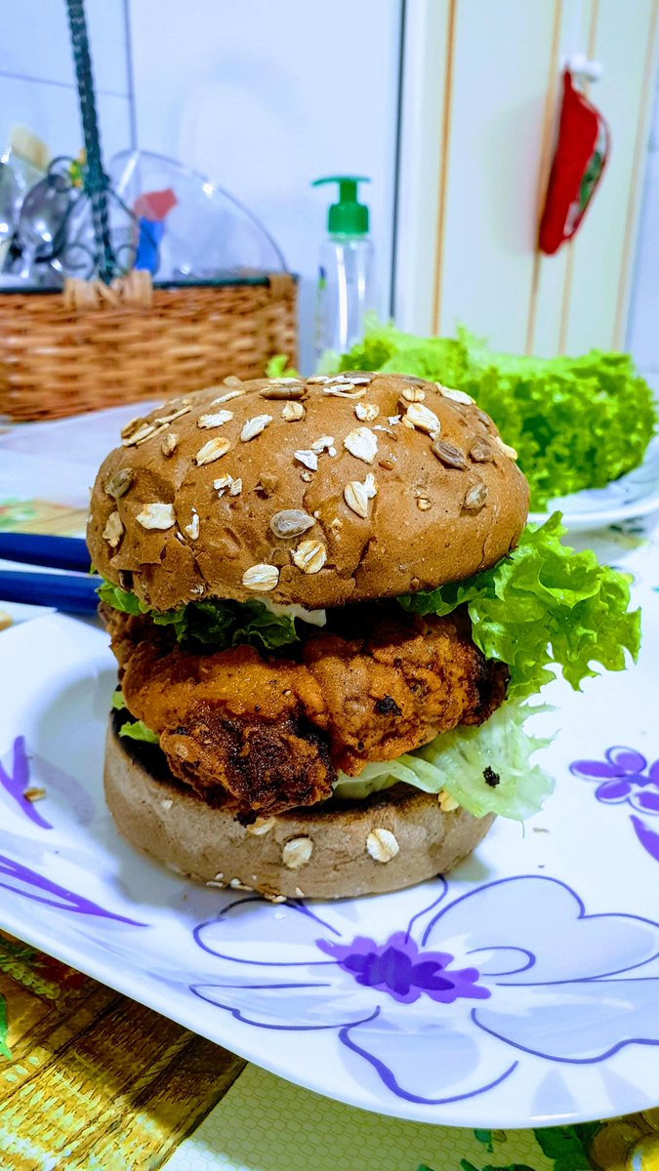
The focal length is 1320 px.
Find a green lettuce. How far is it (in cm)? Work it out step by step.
Location: (532, 402)
Edges: (328, 355), (647, 444)
Span in pixels = √((647 - 328)² + (444 - 355)²) = 331 px
True span ≈ 14.9 cm
Distance = focal length · true span / span in pixels = 1320 · 14.9 / 331 = 59.4 cm
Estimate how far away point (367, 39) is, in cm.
78.0
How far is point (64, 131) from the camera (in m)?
0.865
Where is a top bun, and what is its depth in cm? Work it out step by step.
Location: (305, 492)
Edges: (91, 509), (523, 478)
Span in pixels = √((523 - 91)² + (509 - 478)²) = 433 px
True span ≈ 10.2 cm
Distance = focal length · true span / span in pixels = 1320 · 10.2 / 433 = 31.1 cm
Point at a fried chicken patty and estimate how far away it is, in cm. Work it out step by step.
Location: (303, 703)
Edges: (138, 716), (507, 681)
Span in pixels = √((507 - 138)² + (716 - 681)²) = 371 px
True span ≈ 8.8 cm
Distance = focal length · true span / span in pixels = 1320 · 8.8 / 371 = 31.3 cm
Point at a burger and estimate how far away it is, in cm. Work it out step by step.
Location: (332, 633)
Edges: (308, 896), (360, 371)
Span in pixels = √((360 - 308)² + (896 - 371)²) = 528 px
True span ≈ 12.8 cm
Distance = focal length · true span / span in pixels = 1320 · 12.8 / 528 = 32.0 cm
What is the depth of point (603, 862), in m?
0.340
